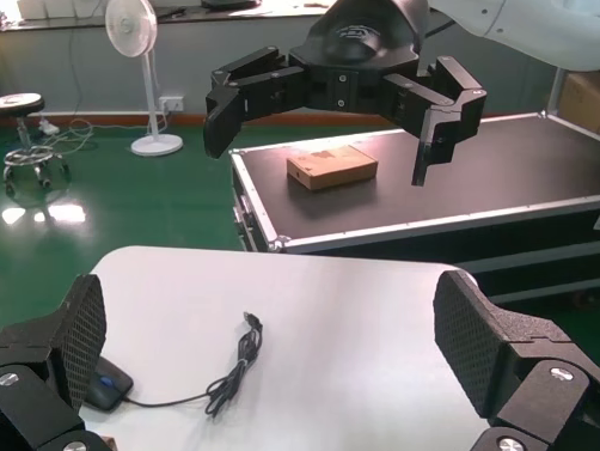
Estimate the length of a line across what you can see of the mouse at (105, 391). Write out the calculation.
Physical span: about 5.5 cm
Opposite edges: (97, 409), (118, 367)
Span in the image = sqrt((118 - 97)^2 + (409 - 367)^2) = 47 px
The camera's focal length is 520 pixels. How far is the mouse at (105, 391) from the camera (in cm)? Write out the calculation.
Distance from the camera = focal length * physical span / span in the image = 520 * 5.5 / 47 = 60.9 cm
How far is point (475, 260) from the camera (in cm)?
148.8
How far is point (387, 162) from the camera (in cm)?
175.1
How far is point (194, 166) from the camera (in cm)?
317.8
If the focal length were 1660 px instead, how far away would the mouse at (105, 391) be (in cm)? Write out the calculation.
Distance from the camera = focal length * physical span / span in the image = 1660 * 5.5 / 47 = 194.3 cm
